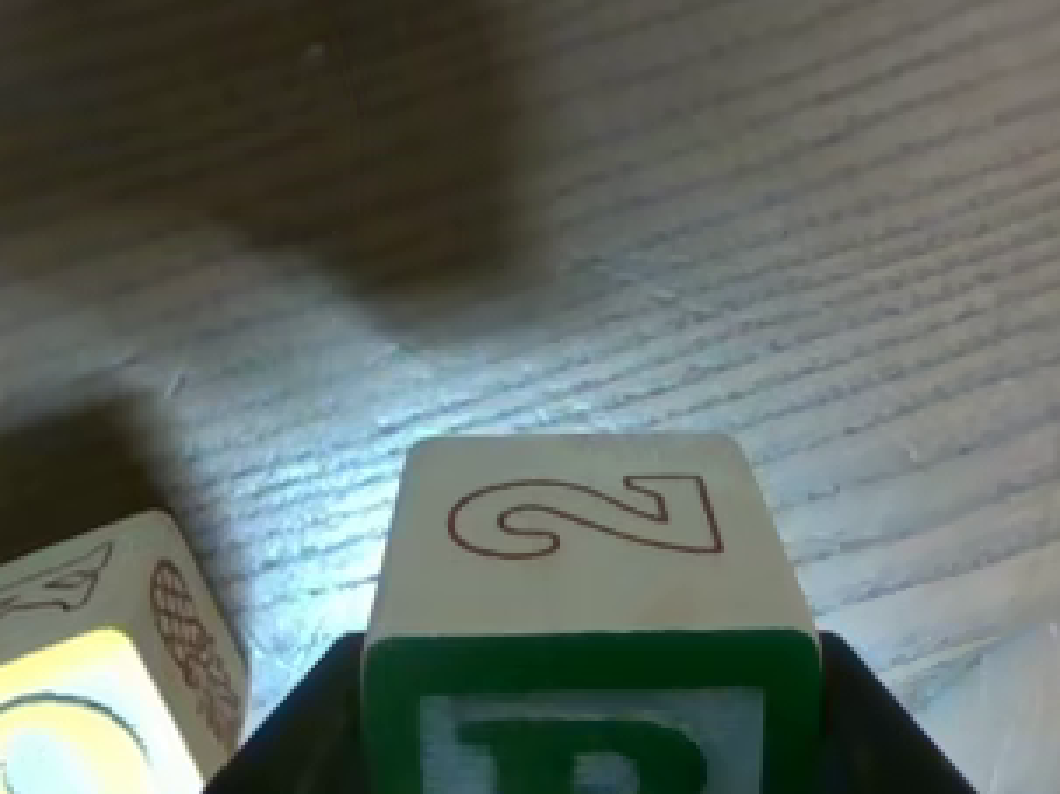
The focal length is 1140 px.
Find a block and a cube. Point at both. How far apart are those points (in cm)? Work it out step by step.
Block: pixel (50, 725), depth ≈ 11.6 cm
Cube: pixel (596, 662), depth ≈ 7.3 cm
Gap across the image ≈ 5.8 cm
Depth gap = 11.6 − 7.3 = 4.3 cm
Distance = √(gap across the image² + depth gap²) = √(5.8² + 4.3²) = 7.2 cm
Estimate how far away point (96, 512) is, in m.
0.14
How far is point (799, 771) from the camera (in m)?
0.08
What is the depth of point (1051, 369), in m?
0.16
